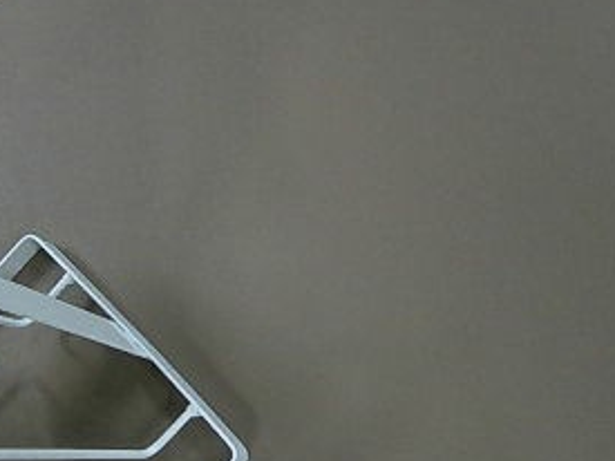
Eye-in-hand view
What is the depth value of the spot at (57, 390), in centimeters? Somewhere near 42.1cm.
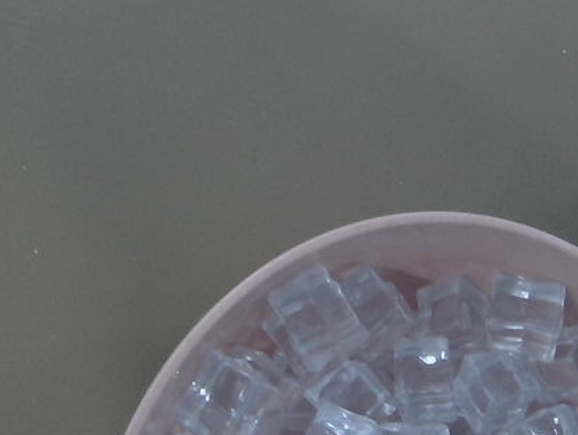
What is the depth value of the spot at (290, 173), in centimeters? Somewhere near 29.7cm.
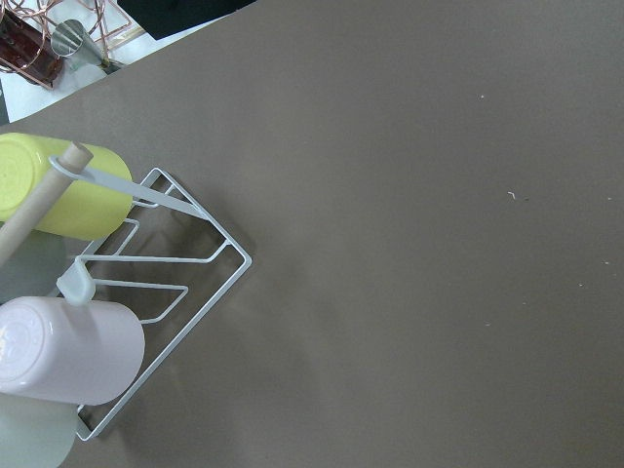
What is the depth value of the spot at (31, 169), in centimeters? Somewhere near 27.8cm.
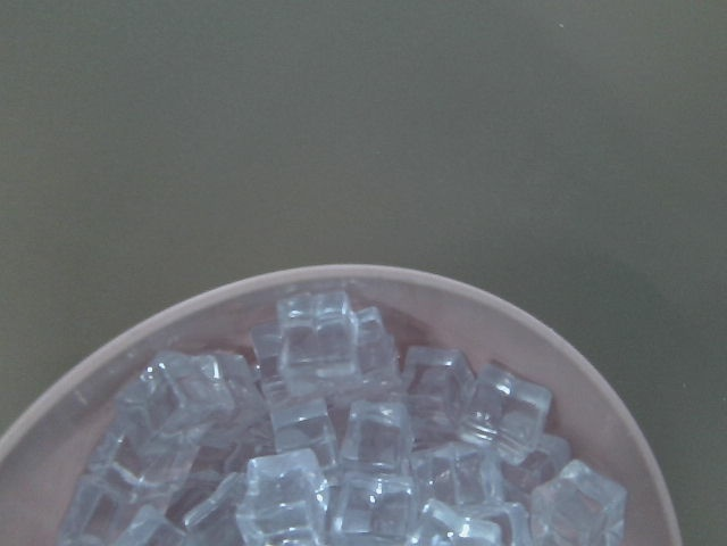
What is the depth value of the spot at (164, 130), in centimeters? Somewhere near 21.7cm.
